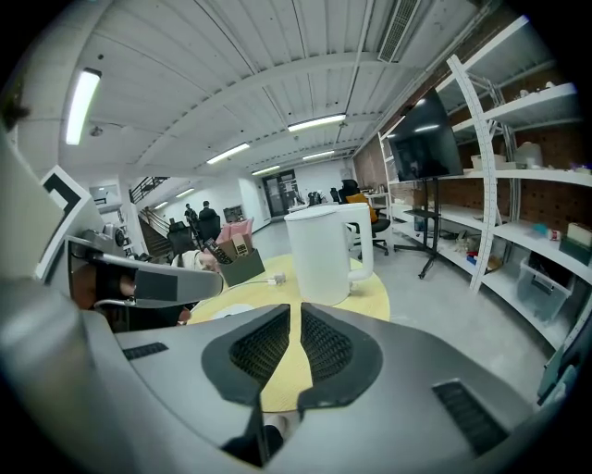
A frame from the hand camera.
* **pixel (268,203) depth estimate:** 5.44 m
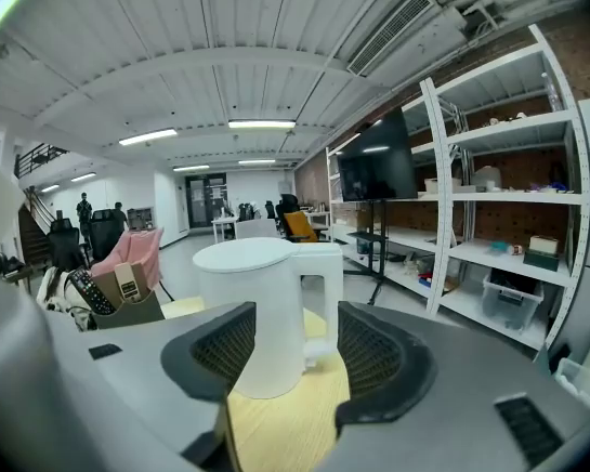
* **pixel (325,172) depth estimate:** 4.10 m
